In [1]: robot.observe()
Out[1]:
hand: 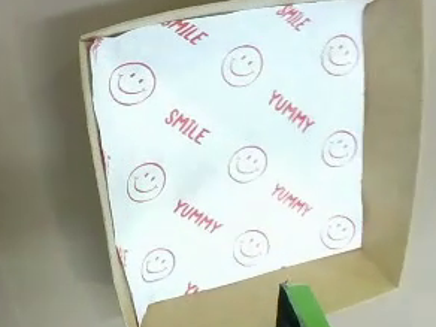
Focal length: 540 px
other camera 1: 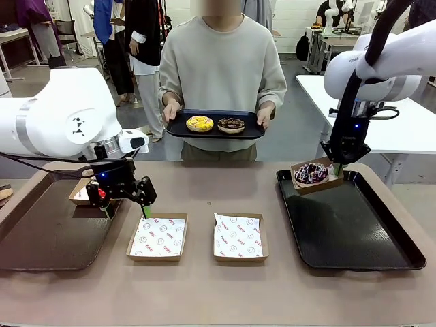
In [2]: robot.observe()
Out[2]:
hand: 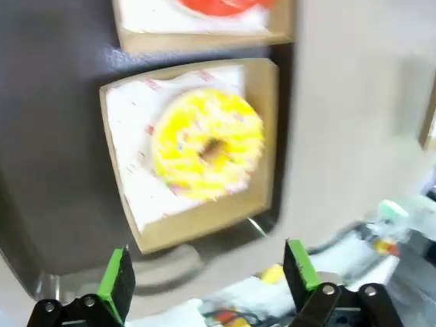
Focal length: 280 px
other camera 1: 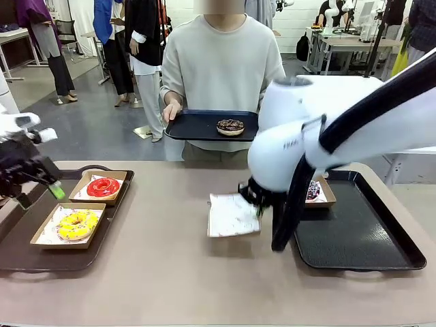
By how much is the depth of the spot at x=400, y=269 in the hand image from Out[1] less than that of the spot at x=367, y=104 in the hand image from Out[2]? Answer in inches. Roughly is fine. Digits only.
4
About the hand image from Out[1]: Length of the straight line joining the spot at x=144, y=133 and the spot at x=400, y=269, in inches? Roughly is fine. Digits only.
6
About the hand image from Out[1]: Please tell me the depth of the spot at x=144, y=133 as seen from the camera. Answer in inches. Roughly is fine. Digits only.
8
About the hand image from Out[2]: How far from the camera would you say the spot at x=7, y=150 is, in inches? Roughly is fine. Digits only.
7
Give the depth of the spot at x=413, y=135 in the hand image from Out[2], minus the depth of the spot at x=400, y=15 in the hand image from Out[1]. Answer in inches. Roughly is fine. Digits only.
11
